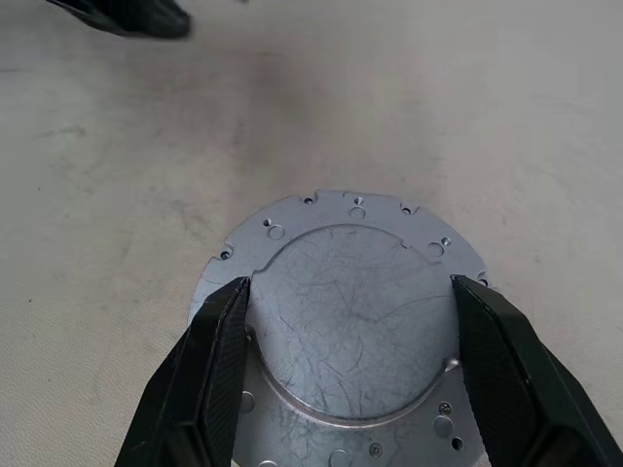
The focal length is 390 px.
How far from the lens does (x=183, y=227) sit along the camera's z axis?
152 millimetres

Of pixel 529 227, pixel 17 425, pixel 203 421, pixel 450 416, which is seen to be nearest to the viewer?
pixel 203 421

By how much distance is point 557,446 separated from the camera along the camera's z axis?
6.2cm

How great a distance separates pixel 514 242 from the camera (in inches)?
6.08

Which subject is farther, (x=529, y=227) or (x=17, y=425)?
(x=529, y=227)

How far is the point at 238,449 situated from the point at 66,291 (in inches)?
3.64

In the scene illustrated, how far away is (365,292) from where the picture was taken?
0.103 metres

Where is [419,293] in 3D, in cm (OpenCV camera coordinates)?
(3.0, 1.6, 10.3)

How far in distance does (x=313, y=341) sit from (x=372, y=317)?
1.6 cm

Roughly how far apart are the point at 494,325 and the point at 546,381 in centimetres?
1.5

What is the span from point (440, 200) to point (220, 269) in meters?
0.101

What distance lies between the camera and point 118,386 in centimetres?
12.2

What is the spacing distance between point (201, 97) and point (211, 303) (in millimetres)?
132

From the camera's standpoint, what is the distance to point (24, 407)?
0.388ft

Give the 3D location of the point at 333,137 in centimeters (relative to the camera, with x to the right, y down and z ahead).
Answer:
(1.2, -4.4, 17.9)

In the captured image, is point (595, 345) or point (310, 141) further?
point (310, 141)

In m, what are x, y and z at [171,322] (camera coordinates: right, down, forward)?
(-0.047, 0.032, 0.134)

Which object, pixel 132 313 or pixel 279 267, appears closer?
pixel 279 267

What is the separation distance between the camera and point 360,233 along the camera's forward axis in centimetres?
11.3

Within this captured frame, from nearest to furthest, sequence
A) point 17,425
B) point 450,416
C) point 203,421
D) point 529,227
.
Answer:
point 203,421 → point 450,416 → point 17,425 → point 529,227

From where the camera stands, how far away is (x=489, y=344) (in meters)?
0.080

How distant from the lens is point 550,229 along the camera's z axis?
159 millimetres

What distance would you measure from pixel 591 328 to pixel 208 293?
13.7 centimetres
